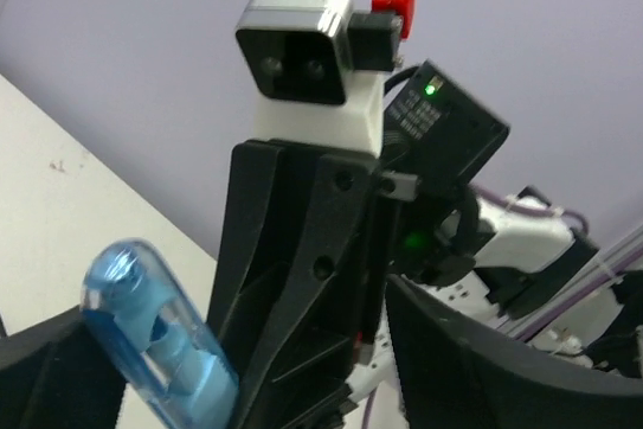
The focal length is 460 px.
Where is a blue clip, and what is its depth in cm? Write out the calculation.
Position in the image: (165, 358)
Opposite edges: (124, 377), (202, 321)
Size in pixels = sqrt((202 - 124)^2 + (377 - 321)^2) = 96 px
Physical size: about 2.4 cm
Distance = focal length * physical size / size in pixels = 460 * 2.4 / 96 = 11.5 cm
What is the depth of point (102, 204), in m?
0.735
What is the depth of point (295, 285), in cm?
16.7
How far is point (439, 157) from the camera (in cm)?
24.4
